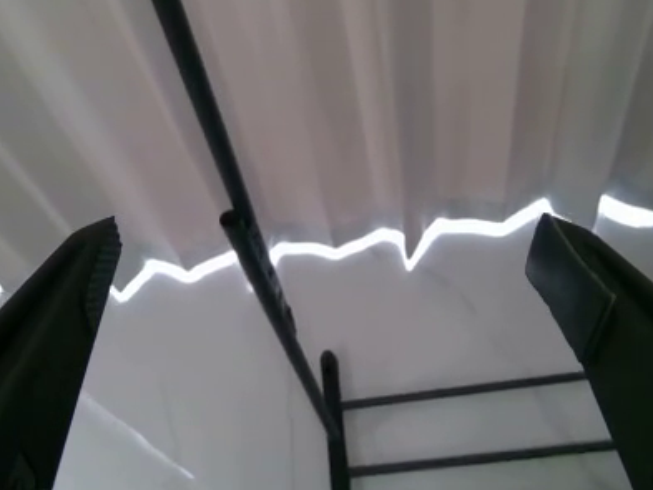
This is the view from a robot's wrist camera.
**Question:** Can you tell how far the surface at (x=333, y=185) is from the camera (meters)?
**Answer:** That's 1.24 metres.

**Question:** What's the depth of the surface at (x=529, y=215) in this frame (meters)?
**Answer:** 1.35 metres or so.

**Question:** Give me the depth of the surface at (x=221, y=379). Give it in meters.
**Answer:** It's 1.23 metres away.

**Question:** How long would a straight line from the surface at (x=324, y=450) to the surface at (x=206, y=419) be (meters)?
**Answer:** About 0.27 metres.

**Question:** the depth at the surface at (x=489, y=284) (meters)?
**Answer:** It's about 1.29 metres away.

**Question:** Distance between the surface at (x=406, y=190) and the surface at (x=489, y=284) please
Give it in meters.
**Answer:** Estimated: 0.30 metres.

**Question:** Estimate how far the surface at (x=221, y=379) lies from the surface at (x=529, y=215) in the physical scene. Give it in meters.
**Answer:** It comes to 0.83 metres.

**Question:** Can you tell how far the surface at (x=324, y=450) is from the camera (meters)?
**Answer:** Estimated at 1.11 metres.

